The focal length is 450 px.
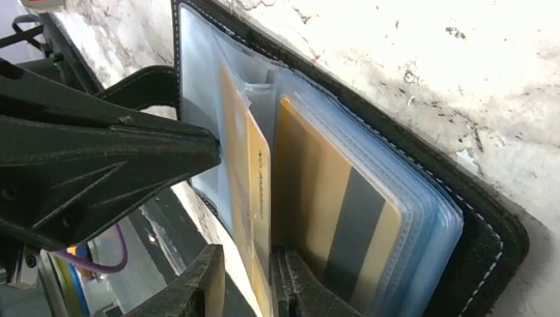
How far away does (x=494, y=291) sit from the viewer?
90 mm

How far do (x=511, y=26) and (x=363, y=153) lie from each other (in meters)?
0.04

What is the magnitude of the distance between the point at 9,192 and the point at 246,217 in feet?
0.30

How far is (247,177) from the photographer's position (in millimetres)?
148

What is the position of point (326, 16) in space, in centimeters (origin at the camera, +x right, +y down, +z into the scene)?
(1.2, -3.7, 12.0)

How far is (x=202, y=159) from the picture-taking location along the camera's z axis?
18.0 cm

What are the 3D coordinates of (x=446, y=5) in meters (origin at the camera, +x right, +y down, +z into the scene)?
(0.032, -0.030, 0.091)

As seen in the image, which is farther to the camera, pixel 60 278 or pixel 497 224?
pixel 60 278

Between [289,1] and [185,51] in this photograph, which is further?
[185,51]

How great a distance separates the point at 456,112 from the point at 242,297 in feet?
0.57

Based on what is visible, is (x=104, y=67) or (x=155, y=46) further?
(x=104, y=67)

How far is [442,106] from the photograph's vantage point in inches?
3.85

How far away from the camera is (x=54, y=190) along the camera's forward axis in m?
0.17

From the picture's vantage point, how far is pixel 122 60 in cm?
29.1

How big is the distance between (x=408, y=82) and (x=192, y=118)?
11.1 centimetres

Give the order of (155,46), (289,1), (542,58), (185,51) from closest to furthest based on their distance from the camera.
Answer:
1. (542,58)
2. (289,1)
3. (185,51)
4. (155,46)

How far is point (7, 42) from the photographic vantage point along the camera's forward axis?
42.5 cm

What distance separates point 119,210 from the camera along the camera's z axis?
0.627 ft

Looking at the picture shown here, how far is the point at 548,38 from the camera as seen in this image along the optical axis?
77 millimetres

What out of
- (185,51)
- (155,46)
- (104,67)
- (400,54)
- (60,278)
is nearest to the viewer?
(400,54)

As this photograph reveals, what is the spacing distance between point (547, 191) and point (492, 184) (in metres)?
0.01

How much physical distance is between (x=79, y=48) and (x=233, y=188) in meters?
0.28

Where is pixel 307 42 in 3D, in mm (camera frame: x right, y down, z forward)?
(8, -32, 130)
